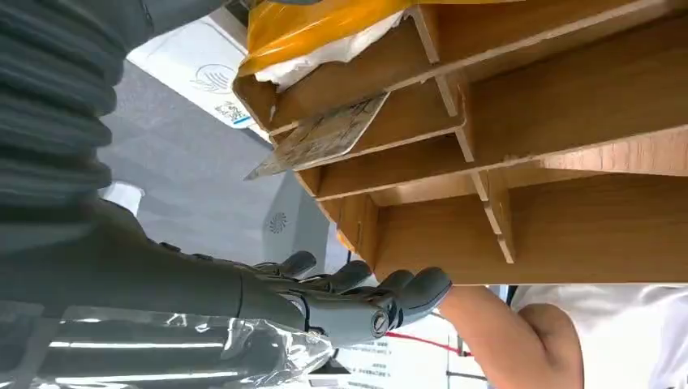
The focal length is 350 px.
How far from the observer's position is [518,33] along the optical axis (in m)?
0.12

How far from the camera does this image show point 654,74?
136 millimetres

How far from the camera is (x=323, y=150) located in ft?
0.43

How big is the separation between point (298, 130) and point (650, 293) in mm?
677

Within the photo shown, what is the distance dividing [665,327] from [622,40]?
630 millimetres

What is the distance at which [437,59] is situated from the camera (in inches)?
5.43

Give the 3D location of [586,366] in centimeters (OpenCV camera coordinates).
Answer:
(39.6, 28.0, 57.0)

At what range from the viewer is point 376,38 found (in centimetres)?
15.8

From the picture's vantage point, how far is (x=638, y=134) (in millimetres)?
130

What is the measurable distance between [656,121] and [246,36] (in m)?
0.20

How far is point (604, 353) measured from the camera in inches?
22.28

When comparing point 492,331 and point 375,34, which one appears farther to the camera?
point 492,331

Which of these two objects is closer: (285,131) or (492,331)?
(285,131)

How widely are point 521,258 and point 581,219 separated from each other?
1.54 inches

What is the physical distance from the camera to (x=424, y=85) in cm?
17.2

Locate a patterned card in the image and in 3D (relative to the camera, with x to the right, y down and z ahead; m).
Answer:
(321, 137), at (-0.009, -0.025, 0.146)

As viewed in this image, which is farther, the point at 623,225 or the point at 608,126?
the point at 623,225

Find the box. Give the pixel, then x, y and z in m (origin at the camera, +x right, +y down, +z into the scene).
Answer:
(568, 137), at (0.093, -0.025, 0.145)

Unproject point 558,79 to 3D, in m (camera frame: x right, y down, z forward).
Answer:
(0.097, -0.053, 0.158)
